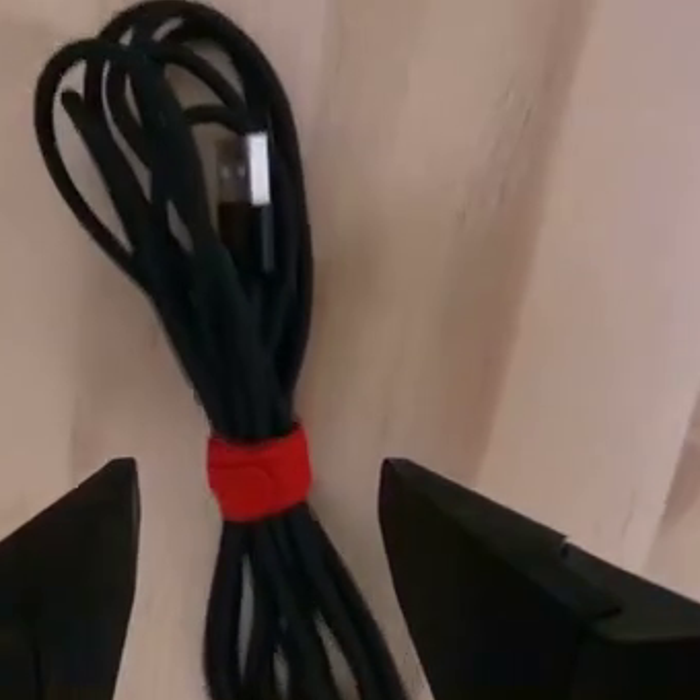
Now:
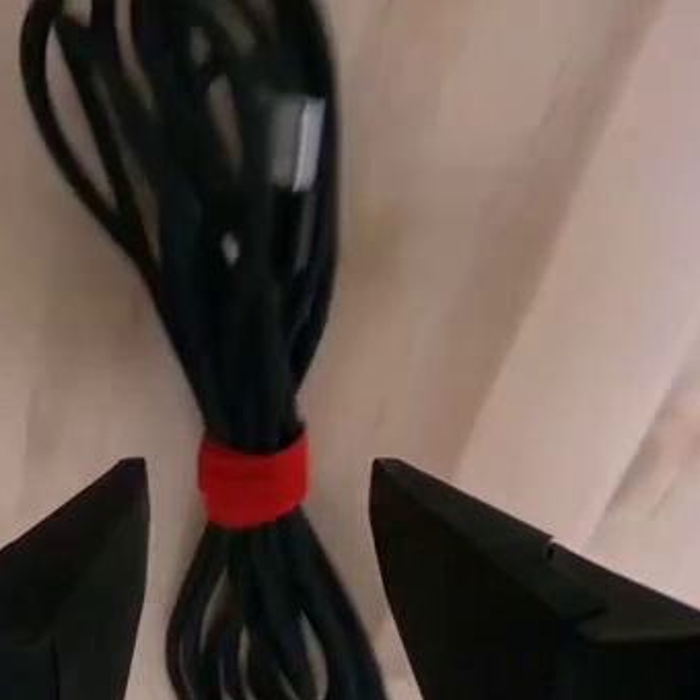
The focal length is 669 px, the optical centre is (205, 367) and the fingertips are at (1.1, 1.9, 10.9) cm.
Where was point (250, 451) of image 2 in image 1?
[242, 442]
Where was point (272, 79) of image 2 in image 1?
[226, 124]
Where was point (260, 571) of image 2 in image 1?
[270, 567]
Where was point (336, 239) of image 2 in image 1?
[308, 251]
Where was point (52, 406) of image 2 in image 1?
[90, 422]
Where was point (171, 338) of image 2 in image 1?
[175, 350]
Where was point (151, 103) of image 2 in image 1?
[135, 160]
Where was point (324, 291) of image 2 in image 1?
[304, 297]
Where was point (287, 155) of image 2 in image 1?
[245, 178]
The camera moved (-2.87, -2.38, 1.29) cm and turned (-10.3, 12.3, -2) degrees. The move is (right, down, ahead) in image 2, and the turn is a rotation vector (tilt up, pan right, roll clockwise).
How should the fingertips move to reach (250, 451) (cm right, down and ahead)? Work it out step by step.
Match in image 1: (242, 442)
Lens distortion: small
With the camera's turn undone = (242, 442) rotated by (10.3, -12.3, 2) degrees = (97, 320)
Shift in x = 97 − 250 = -153 px
Pixels from centre = 97 − 205 = -108 px
Depth = (focal length × move right − pixels from centre × move ahead) ÷ shift = (669 × (-2.87) − (-108) × 1.29) ÷ (-153) = (-1920.03 − (-139.32)) ÷ (-153) = -1780.71 ÷ (-153) = 11.6 cm
Right of the camera = (x − centre x) × depth ÷ focal length = (250 − 205) × 11.6 ÷ 669 = 0.8 cm
Down from the camera = (y − centre y) × depth ÷ focal length = (451 − 367) × 11.6 ÷ 669 = 1.5 cm
From the fingertips = (right, down, depth) − fingertips = (0.8, 1.5, 11.6) − (1.1, 1.9, 10.9) = (-0.3, -0.4, 0.7) cm
Between the fingers? maybe
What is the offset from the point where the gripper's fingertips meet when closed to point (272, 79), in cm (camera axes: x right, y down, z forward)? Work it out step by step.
Match in image 1: (226, 124)
Lens distortion: small
With the camera's turn undone = (226, 124) rotated by (10.3, -12.3, 2) degrees = (88, -31)
Shift in x = 88 − 272 = -184 px
Pixels from centre = 88 − 205 = -117 px
Depth = (focal length × move right − pixels from centre × move ahead) ÷ shift = (669 × (-2.87) − (-117) × 1.29) ÷ (-184) = (-1920.03 − (-150.93)) ÷ (-184) = -1769.1 ÷ (-184) = 9.6 cm
Right of the camera = (x − centre x) × depth ÷ focal length = (272 − 205) × 9.6 ÷ 669 = 1.0 cm
Down from the camera = (y − centre y) × depth ÷ focal length = (79 − 367) × 9.6 ÷ 669 = -4.1 cm
From the fingertips = (right, down, depth) − fingertips = (1.0, -4.1, 9.6) − (1.1, 1.9, 10.9) = (-0.1, -6.0, -1.3) cm
Between the fingers? no
